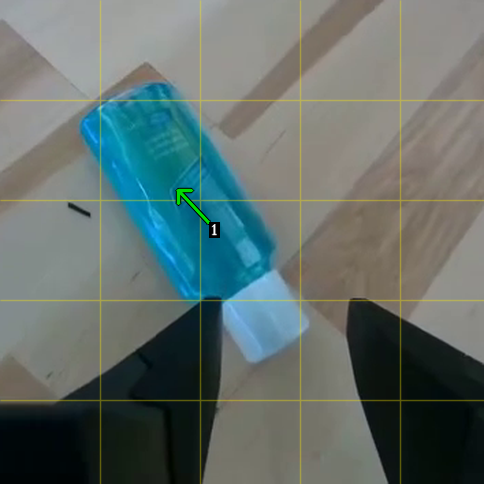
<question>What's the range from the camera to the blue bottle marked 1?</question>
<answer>5.1 in</answer>
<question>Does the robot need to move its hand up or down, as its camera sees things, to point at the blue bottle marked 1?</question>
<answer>Up</answer>
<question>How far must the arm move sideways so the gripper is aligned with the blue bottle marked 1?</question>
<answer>1.2 in to the left</answer>
